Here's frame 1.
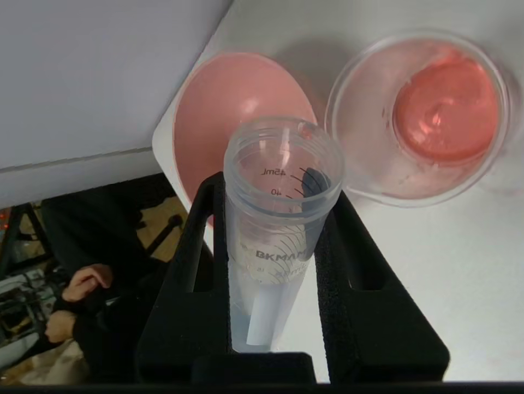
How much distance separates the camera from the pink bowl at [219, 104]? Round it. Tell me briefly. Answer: Its depth is about 32 centimetres.
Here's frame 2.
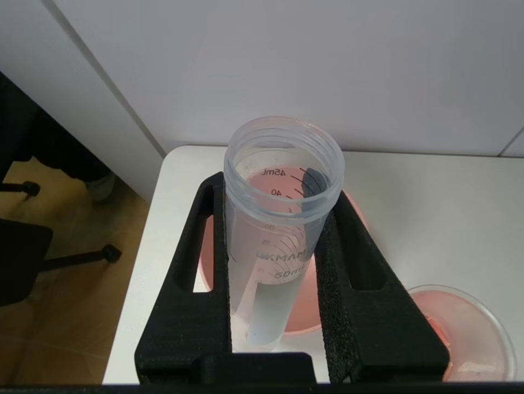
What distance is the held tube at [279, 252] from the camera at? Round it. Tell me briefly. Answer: Estimated at 11 centimetres.
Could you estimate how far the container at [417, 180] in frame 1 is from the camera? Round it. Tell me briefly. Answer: 28 centimetres from the camera.
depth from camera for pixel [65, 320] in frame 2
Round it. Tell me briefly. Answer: Roughly 115 centimetres from the viewpoint.
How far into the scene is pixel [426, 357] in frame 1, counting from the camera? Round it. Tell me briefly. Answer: Maybe 7 centimetres.
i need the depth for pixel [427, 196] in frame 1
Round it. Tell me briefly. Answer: Pixel [427, 196] in frame 1 sits about 27 centimetres away.
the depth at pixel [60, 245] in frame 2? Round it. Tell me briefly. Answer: The camera is 128 centimetres from pixel [60, 245] in frame 2.
